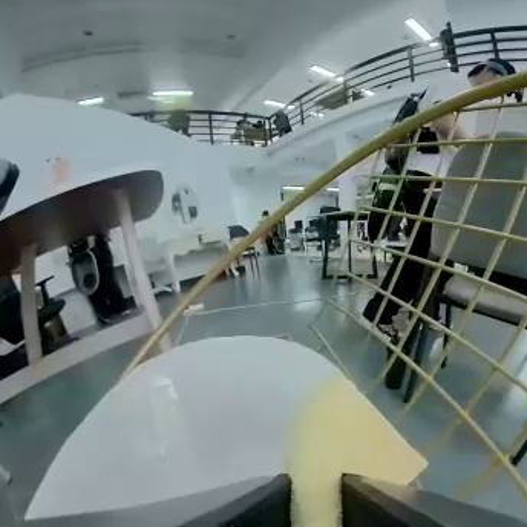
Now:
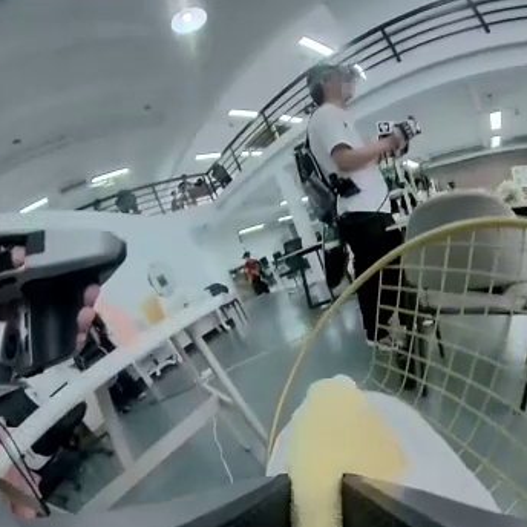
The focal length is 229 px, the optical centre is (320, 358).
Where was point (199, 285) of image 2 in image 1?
[222, 223]
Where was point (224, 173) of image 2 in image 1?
[285, 123]
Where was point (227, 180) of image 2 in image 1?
[286, 130]
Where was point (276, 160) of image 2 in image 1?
[341, 124]
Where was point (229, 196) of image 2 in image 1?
[282, 146]
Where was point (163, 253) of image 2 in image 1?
[197, 181]
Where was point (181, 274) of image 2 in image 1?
[207, 208]
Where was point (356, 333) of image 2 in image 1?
[361, 313]
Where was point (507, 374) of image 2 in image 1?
[509, 414]
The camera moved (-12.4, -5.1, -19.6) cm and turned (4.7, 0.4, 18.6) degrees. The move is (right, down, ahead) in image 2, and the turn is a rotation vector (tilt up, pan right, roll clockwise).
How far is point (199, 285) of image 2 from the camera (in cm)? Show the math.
In image 1: (222, 223)
Lens distortion: too large to triangulate
Depth ≈ 377.9 cm
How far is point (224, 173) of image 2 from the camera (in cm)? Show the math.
In image 1: (285, 123)
Lens distortion: too large to triangulate
Depth ≈ 440.0 cm
